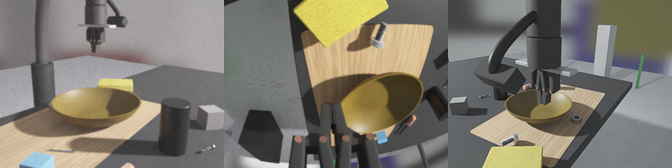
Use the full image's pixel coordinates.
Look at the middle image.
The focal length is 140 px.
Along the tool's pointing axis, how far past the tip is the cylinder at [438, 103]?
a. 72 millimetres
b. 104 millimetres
a.
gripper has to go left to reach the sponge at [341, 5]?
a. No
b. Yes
a.
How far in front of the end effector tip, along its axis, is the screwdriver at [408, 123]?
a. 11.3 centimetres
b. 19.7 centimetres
a.
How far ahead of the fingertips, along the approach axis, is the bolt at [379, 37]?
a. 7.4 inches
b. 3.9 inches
b.
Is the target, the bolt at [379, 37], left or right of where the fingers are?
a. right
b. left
a.
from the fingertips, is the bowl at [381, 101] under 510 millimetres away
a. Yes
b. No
a.
